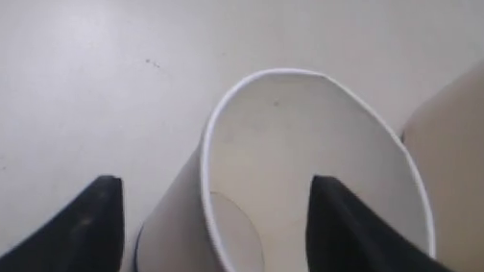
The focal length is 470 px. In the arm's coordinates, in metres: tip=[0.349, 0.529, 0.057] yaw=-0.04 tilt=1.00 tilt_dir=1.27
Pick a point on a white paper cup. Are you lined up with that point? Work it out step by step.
White paper cup: at (223, 262)
Spot straight below the gripper: (162, 253)
Offset right in the image ≈ -0.003 m
Offset up in the image ≈ -0.015 m
Image right, in the arm's axes = (cos(yaw), sin(yaw)) = (cos(-0.04), sin(-0.04)) = (0.999, -0.040)
Image up, in the arm's axes = (-sin(yaw), cos(yaw)) = (0.040, 0.999)
Move = offset right · image right + offset up · image up = -0.003 · (0.999, -0.040) + (-0.015) · (0.040, 0.999) = (-0.004, -0.015) m
Target = tip + move = (0.349, 0.529) + (-0.004, -0.015) = (0.345, 0.514) m
Distance to move = √((-0.004)² + (-0.015)²) = 0.016 m
Lined up (within 0.02 m)? 0.016 < 0.02, so yes
